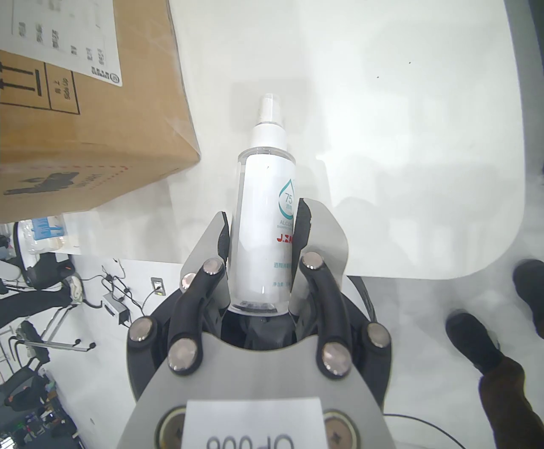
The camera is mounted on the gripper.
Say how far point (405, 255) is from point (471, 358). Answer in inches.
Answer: Just about 31.3 inches.
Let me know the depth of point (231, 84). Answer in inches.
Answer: About 7.2 inches.
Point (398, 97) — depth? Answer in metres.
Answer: Somewhere near 0.126 metres.
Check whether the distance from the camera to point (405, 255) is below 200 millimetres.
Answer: Yes.
